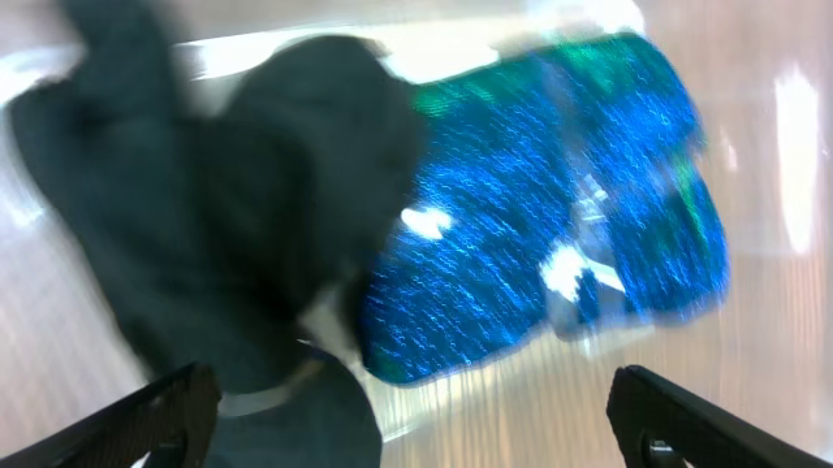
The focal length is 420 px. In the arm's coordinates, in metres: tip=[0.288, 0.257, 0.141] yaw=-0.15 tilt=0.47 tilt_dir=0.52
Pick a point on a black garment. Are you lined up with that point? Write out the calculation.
Black garment: pixel (224, 208)
Where the gripper would land: (314, 258)
Error right in the image ≈ -0.042 m
Error up in the image ≈ 0.032 m
Image right, in the arm's axes = (cos(yaw), sin(yaw)) = (cos(-0.15), sin(-0.15)) = (0.989, -0.149)
Image up, in the arm's axes = (-sin(yaw), cos(yaw)) = (0.149, 0.989)
Move = error right × image right + error up × image up = -0.042 × (0.989, -0.149) + 0.032 × (0.149, 0.989) = (-0.037, 0.038) m
Goal = tip + move = (0.288, 0.257) + (-0.037, 0.038) = (0.251, 0.295) m
Distance to move = √((-0.037)² + 0.038²) = 0.053 m
Lined up (within 0.02 m)? 0.053 ≥ 0.02, so no
